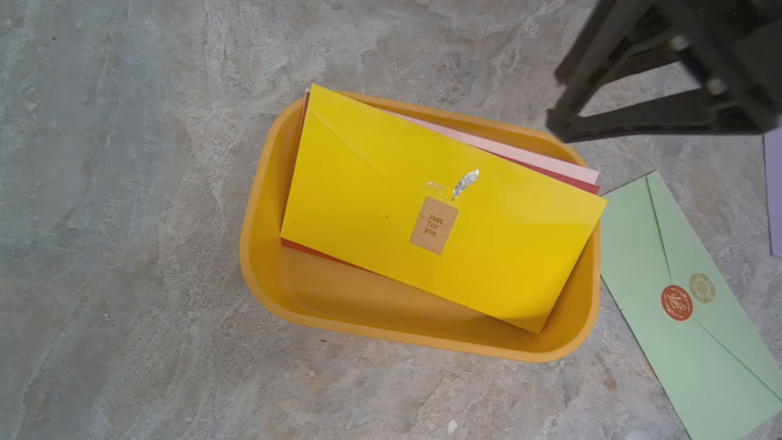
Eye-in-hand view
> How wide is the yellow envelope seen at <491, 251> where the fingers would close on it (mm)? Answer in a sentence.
My estimate is 104 mm.
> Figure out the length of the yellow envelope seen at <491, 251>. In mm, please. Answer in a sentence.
My estimate is 209 mm.
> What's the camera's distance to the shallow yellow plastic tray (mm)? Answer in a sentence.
The camera is 304 mm from the shallow yellow plastic tray.
